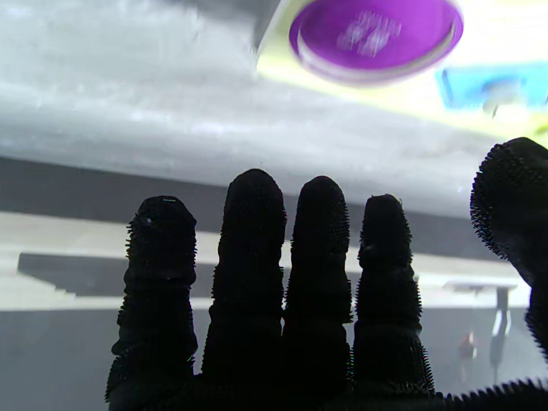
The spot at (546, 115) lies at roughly 5.1 inches from the camera.
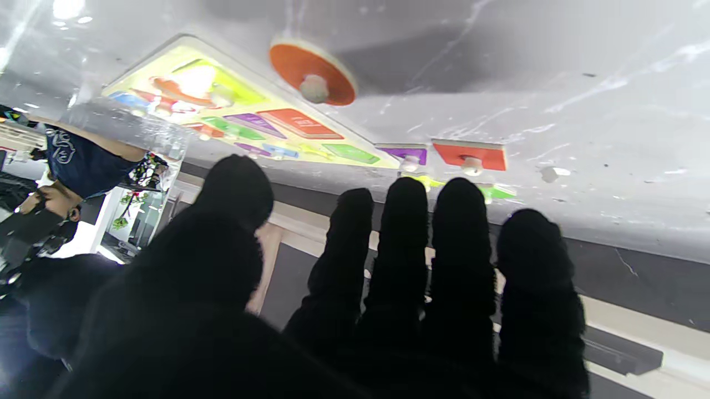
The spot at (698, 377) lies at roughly 14.2 inches from the camera.
